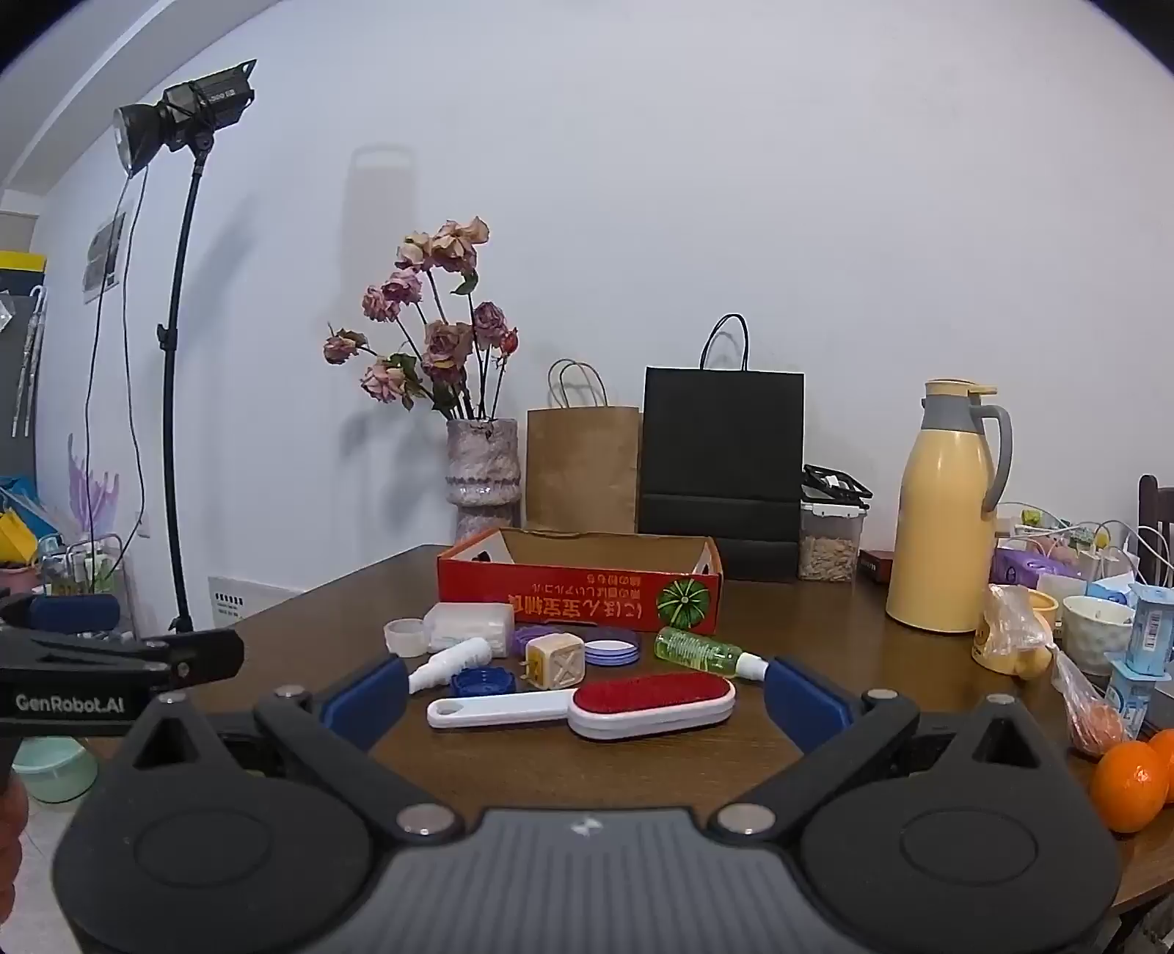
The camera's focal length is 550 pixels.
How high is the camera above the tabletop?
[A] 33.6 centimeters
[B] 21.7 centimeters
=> [B] 21.7 centimeters
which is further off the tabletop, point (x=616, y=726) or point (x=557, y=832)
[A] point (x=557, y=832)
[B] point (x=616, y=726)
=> [A] point (x=557, y=832)
